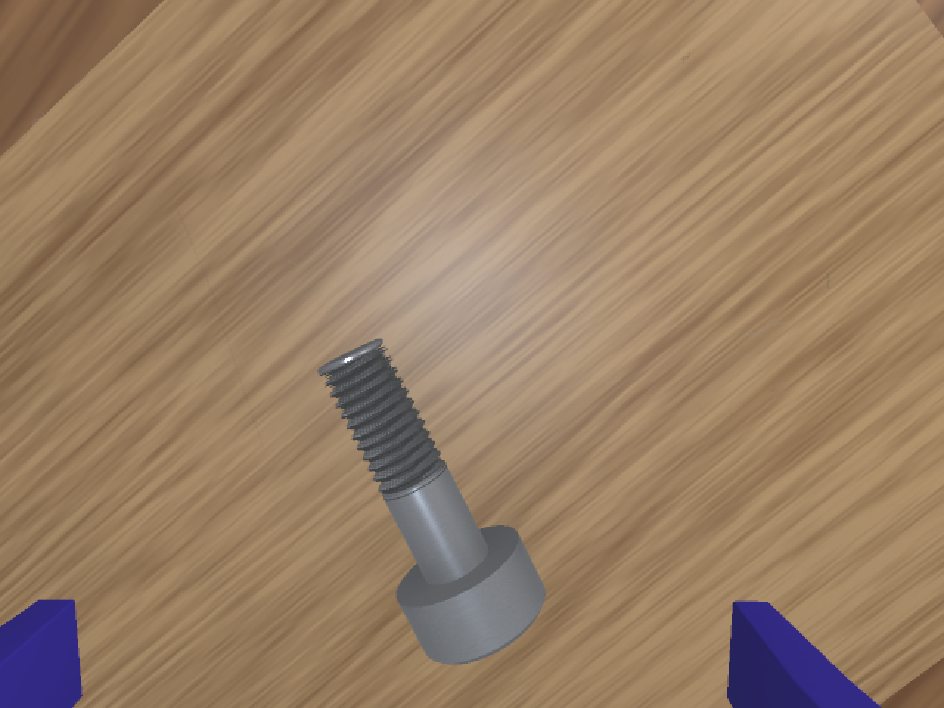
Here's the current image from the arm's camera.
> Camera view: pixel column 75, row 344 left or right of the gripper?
left
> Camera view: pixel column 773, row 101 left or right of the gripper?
right
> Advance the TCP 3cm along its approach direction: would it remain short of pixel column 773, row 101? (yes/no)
Yes.
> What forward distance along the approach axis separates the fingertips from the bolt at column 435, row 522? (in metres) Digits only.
0.039
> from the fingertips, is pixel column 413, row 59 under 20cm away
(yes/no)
Yes.
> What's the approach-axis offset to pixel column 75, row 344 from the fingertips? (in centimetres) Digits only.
6.2
